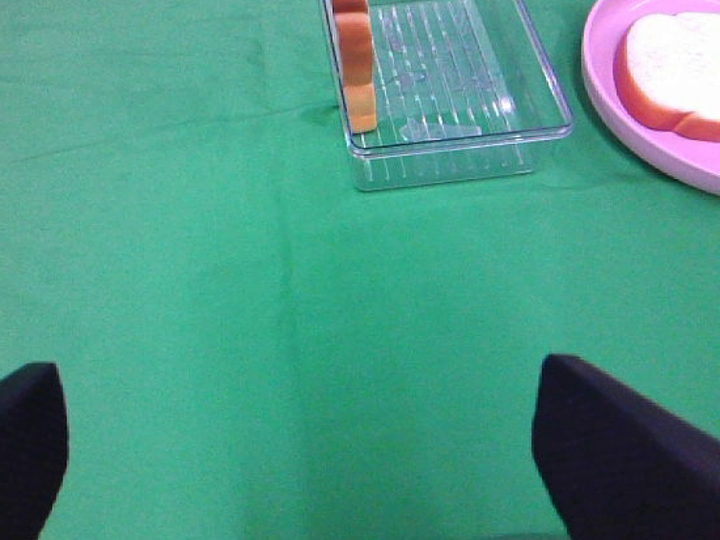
From the gripper's perspective, how far above or below its aim is the bread slice at x=669, y=52? Use a full sentence.
The up/down move of the end effector in its own frame that lines it up with the bread slice at x=669, y=52 is 3.1 centimetres up.
Robot self-check: advance 60 centimetres in gripper direction; still short of the bread slice at x=669, y=52? (Y/N)
N
Is the bread slice at x=669, y=52 found on the right side of the jaws from the camera's view? (Y/N)
Y
